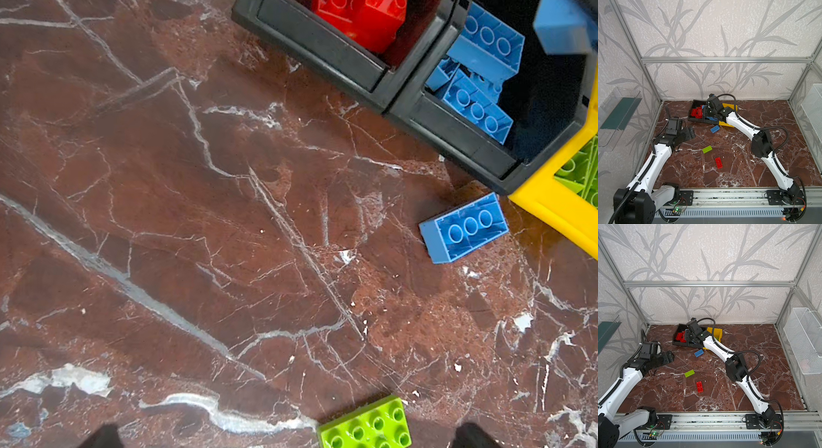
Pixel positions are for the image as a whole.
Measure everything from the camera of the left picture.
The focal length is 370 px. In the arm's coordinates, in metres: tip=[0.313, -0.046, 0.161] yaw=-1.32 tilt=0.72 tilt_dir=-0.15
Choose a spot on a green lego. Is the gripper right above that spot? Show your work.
Green lego: at (365, 436)
Where the gripper would land: (210, 365)
Gap right in the picture ≈ 0.101 m
Gap up in the picture ≈ -0.045 m
Picture right, in the arm's axes = (cos(yaw), sin(yaw)) = (cos(-1.32), sin(-1.32)) = (0.248, -0.969)
Picture up, in the arm's axes = (-sin(yaw), cos(yaw)) = (0.969, 0.248)
Move = gap right · picture right + gap up · picture up = 0.101 · (0.248, -0.969) + (-0.045) · (0.969, 0.248) = (-0.019, -0.109) m
Target = tip + move = (0.313, -0.046) + (-0.019, -0.109) = (0.294, -0.155) m
Length of the move = √((-0.019)² + (-0.109)²) = 0.111 m
Lined up (within 0.02 m)? 0.111 ≥ 0.02, so no
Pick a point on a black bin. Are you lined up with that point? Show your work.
Black bin: at (448, 135)
Where the gripper would land: (210, 365)
Gap right in the picture ≈ 0.161 m
Gap up in the picture ≈ 0.150 m
Picture right, in the arm's axes = (cos(yaw), sin(yaw)) = (cos(-1.32), sin(-1.32)) = (0.248, -0.969)
Picture up, in the arm's axes = (-sin(yaw), cos(yaw)) = (0.969, 0.248)
Move = gap right · picture right + gap up · picture up = 0.161 · (0.248, -0.969) + 0.150 · (0.969, 0.248) = (0.185, -0.119) m
Target = tip + move = (0.313, -0.046) + (0.185, -0.119) = (0.498, -0.165) m
Length of the move = √(0.185² + (-0.119)²) = 0.220 m
Lined up (within 0.02 m)? 0.220 ≥ 0.02, so no
